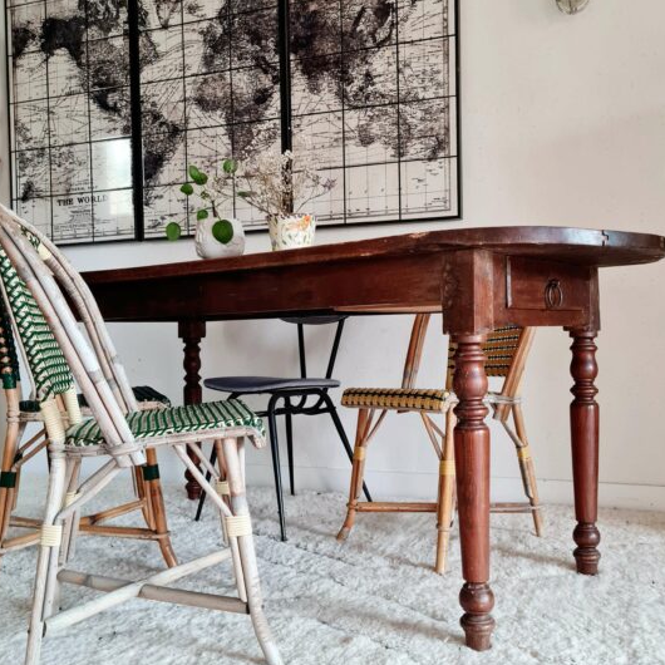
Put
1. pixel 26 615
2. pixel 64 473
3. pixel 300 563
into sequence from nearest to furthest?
pixel 64 473, pixel 26 615, pixel 300 563

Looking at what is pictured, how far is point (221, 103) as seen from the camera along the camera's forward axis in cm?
315

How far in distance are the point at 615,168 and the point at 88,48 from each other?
2436mm

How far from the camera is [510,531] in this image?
7.42 ft

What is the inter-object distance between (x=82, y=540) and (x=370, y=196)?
1672mm

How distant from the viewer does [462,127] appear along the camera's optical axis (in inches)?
110

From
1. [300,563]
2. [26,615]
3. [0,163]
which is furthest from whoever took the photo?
[0,163]

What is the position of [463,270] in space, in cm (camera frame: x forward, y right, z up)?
(142, 26, 12)

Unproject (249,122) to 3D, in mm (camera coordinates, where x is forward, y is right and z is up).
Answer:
(3102, -360, 906)

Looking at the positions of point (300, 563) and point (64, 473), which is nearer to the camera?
point (64, 473)

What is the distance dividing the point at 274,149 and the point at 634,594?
2.18 m

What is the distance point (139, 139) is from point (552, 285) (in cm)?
231

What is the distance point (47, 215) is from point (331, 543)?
7.48ft

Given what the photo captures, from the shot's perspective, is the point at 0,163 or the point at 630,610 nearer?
the point at 630,610

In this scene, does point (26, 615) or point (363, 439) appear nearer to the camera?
point (26, 615)

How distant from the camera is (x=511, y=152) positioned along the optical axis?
2.75m

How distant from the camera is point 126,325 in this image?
3393mm

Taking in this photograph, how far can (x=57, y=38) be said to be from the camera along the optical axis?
348 cm

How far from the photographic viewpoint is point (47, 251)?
1.52 meters

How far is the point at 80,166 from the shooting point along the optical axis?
344 cm

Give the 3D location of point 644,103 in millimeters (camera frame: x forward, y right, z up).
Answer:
(2582, 1119, 822)

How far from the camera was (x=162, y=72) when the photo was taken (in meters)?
3.26

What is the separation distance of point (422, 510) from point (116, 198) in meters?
2.14
